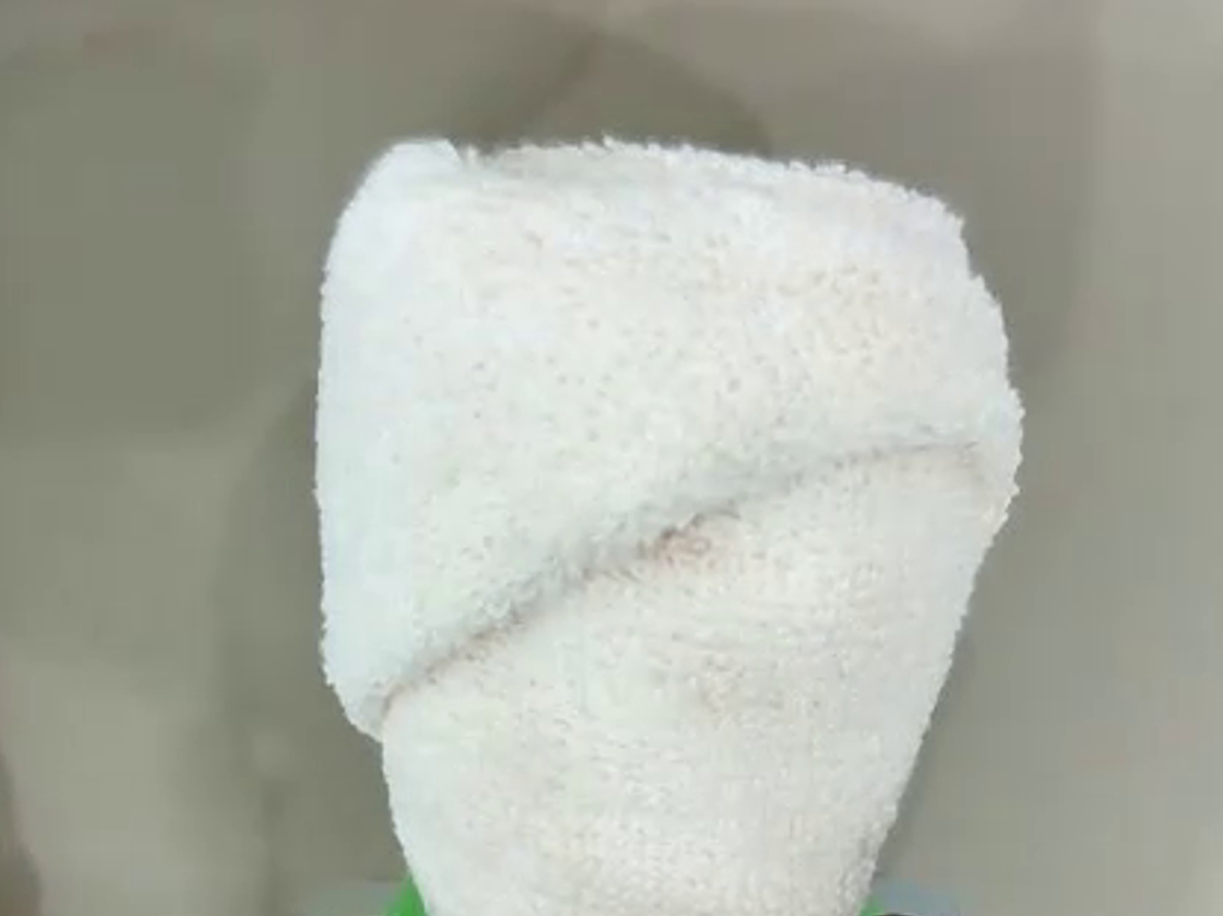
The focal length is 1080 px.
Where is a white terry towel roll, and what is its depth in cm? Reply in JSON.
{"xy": [670, 434], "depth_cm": 8.6}
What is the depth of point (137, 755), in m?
0.18
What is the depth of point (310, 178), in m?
0.15
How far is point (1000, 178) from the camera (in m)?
0.15
